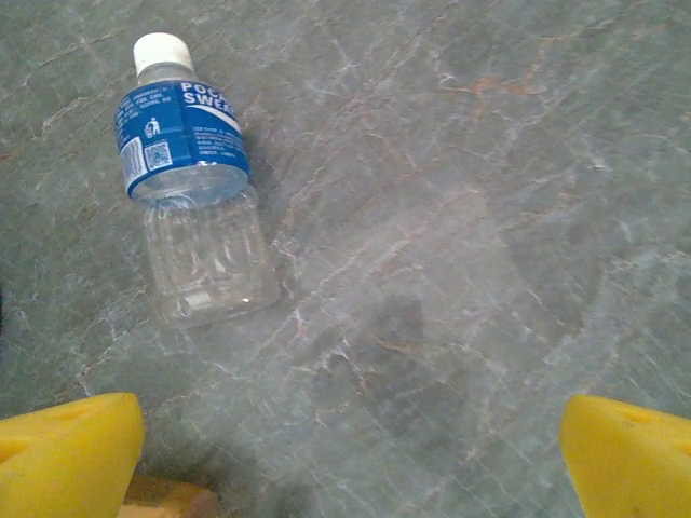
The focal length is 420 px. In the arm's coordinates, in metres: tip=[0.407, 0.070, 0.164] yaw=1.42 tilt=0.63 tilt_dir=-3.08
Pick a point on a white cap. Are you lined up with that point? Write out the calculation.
White cap: pixel (157, 48)
Where the gripper would land if lowered vertically: (388, 359)
Gap right in the picture ≈ -0.122 m
Gap up in the picture ≈ 0.168 m
Picture right, in the arm's axes = (cos(yaw), sin(yaw)) = (cos(1.42), sin(1.42)) = (0.150, 0.989)
Picture up, in the arm's axes = (-sin(yaw), cos(yaw)) = (-0.989, 0.150)
Move = gap right × picture right + gap up × picture up = -0.122 × (0.150, 0.989) + 0.168 × (-0.989, 0.150) = (-0.184, -0.095) m
Goal = tip + move = (0.407, 0.070) + (-0.184, -0.095) = (0.223, -0.025) m
Distance to move = √((-0.184)² + (-0.095)²) = 0.207 m
Lined up (within 0.02 m)? 0.207 ≥ 0.02, so no
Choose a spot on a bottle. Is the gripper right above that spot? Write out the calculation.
Bottle: pixel (186, 166)
Where the gripper would land if lowered vertically: (388, 359)
Gap right in the picture ≈ -0.092 m
Gap up in the picture ≈ 0.093 m
Picture right, in the arm's axes = (cos(yaw), sin(yaw)) = (cos(1.42), sin(1.42)) = (0.150, 0.989)
Picture up, in the arm's axes = (-sin(yaw), cos(yaw)) = (-0.989, 0.150)
Move = gap right × picture right + gap up × picture up = -0.092 × (0.150, 0.989) + 0.093 × (-0.989, 0.150) = (-0.106, -0.077) m
Goal = tip + move = (0.407, 0.070) + (-0.106, -0.077) = (0.301, -0.007) m
Distance to move = √((-0.106)² + (-0.077)²) = 0.131 m
Lined up (within 0.02 m)? 0.131 ≥ 0.02, so no
